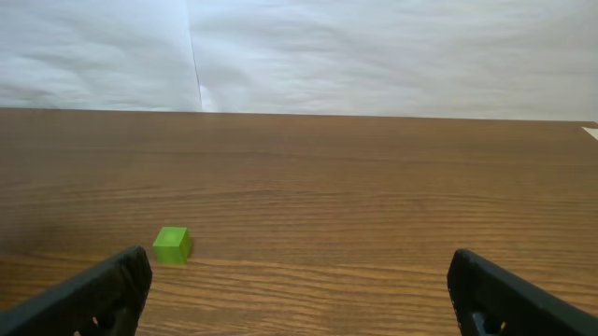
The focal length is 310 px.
Determine the physical width of the green cube. In millimetres, please. Leave out the unit.

38

the depth at the green cube in millimetres? Leave out the unit.

295

